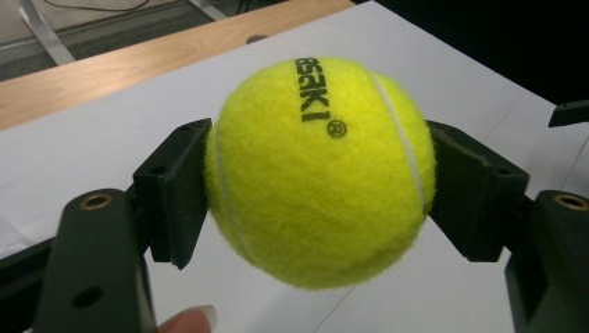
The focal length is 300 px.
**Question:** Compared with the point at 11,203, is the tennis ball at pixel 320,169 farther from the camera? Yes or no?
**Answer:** no

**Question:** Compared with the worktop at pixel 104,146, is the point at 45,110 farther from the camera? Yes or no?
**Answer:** yes

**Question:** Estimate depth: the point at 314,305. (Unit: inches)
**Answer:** 8.6 in

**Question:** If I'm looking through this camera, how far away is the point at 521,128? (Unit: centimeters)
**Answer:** 39.9 cm

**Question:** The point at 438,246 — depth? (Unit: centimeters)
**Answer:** 26.9 cm

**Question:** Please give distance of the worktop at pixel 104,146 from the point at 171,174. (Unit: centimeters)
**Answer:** 24.1 cm

